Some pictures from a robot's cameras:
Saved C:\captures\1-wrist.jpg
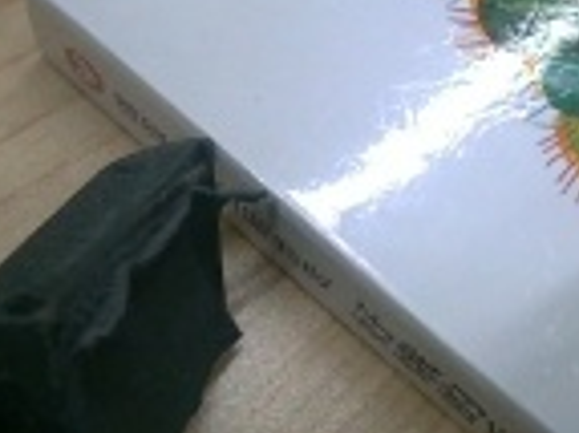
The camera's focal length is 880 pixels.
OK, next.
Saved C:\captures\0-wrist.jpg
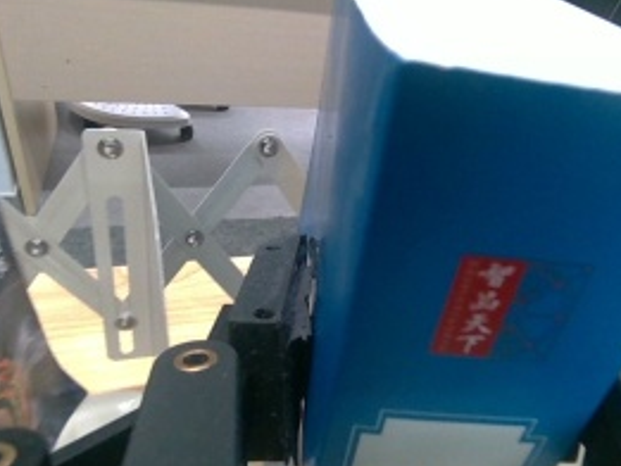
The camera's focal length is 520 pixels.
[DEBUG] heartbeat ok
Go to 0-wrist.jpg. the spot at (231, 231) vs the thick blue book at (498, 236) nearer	The thick blue book at (498, 236).
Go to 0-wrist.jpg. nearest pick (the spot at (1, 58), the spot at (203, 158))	The spot at (1, 58).
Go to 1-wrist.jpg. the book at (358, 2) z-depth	9.8 cm.
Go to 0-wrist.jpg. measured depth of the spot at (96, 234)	23.9 cm.
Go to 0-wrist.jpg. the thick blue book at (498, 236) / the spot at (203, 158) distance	187.2 cm.
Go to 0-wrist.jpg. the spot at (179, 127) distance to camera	191.8 cm.
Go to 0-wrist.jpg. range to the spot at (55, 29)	122.7 cm.
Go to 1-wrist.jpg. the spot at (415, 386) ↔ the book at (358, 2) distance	4.7 cm.
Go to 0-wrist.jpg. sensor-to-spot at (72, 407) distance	27.3 cm.
